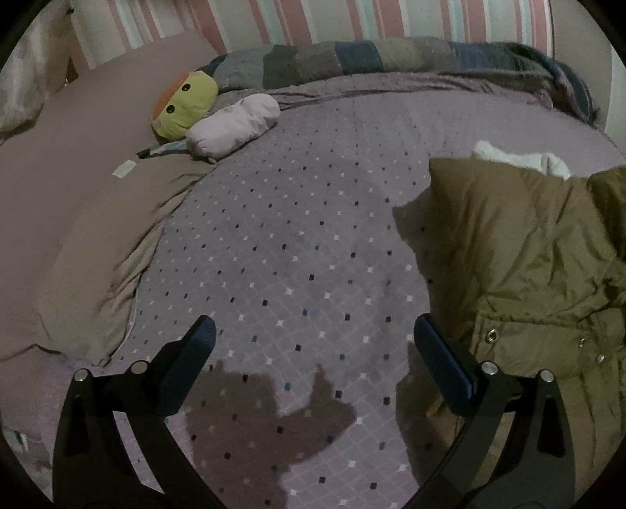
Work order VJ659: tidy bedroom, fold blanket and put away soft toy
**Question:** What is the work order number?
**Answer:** VJ659

**Question:** If I'm looking through this camera, how far away is the surface at 365,208? (in m)
**Answer:** about 0.370 m

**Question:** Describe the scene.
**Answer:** A gripper with two dark fingers is held over a bed with a purplish-grey patterned sheet. A puffy olive item with snaps lies on the right, and a yellow plush toy, pillows and a rolled pale cloth are on the left. A folded patchwork blanket lies along the far side, in front of a striped backdrop.

**Question:** How far does the surface at 162,297 sit from the bed at pixel 297,243? (in m)
**Answer:** about 0.245 m

**Question:** The surface at 296,164 or the bed at pixel 297,243, which one's closer?
**Answer:** the bed at pixel 297,243

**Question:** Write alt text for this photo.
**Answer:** A two-fingered gripper reaches over a bed with a puffy olive item, pillows and a plush toy on it.

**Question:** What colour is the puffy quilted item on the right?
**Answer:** Olive green or khaki

